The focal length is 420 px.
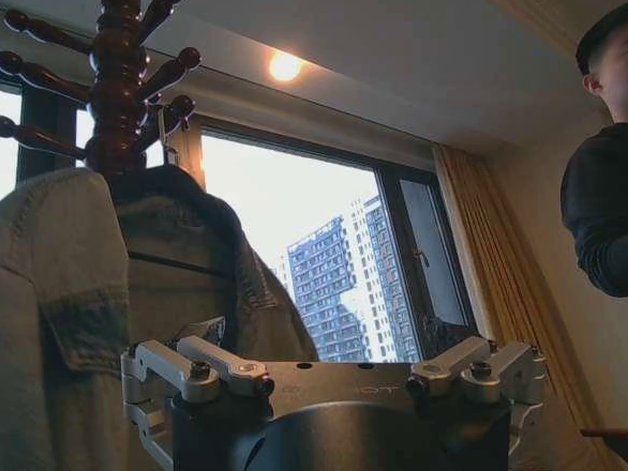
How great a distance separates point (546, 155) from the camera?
8.476ft

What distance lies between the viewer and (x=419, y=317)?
7.708ft

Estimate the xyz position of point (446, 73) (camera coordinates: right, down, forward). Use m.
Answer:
(0.597, -0.735, 1.900)

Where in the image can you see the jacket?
(86,303)

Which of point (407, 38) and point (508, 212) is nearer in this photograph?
point (407, 38)

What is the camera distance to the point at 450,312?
251.8cm

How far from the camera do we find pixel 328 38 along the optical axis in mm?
1624

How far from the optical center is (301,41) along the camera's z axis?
5.340 feet

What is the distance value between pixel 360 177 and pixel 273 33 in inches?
46.47

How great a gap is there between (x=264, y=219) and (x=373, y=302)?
747 mm

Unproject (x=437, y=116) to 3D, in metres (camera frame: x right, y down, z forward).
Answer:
(0.659, -0.638, 2.248)

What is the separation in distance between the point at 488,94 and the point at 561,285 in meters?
1.204

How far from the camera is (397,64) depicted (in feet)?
5.952

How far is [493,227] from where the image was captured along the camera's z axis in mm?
2578

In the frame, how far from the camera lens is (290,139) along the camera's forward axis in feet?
7.604

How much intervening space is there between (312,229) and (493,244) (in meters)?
1.100

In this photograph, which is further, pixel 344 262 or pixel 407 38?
pixel 344 262
